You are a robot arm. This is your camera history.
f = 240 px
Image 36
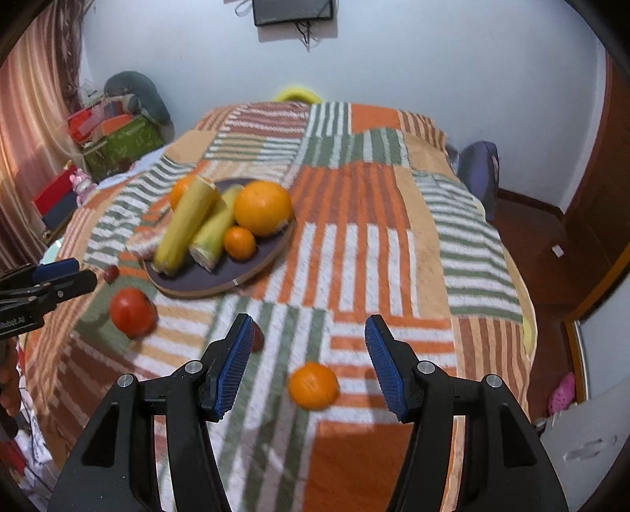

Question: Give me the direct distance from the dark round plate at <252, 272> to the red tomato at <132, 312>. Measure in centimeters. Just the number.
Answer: 12.7

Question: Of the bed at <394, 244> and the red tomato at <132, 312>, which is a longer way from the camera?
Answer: bed

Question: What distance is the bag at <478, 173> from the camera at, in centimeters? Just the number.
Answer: 100.2

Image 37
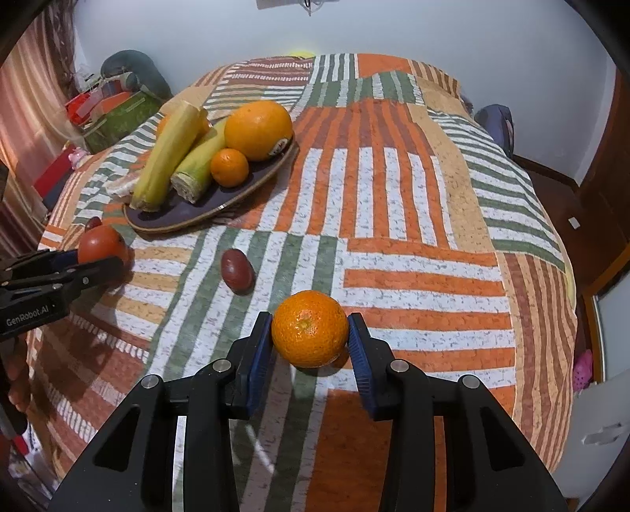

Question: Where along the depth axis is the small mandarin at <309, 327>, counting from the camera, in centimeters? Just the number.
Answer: 10.4

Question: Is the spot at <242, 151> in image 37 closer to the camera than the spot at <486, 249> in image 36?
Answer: yes

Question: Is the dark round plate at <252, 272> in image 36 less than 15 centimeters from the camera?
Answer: no

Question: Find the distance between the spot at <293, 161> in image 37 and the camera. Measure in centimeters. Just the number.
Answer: 21.2

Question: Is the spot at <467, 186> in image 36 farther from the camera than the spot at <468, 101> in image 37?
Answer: yes

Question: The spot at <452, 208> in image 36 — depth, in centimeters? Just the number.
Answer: 29.9

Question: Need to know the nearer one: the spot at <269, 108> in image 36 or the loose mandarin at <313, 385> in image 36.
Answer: loose mandarin at <313, 385> in image 36

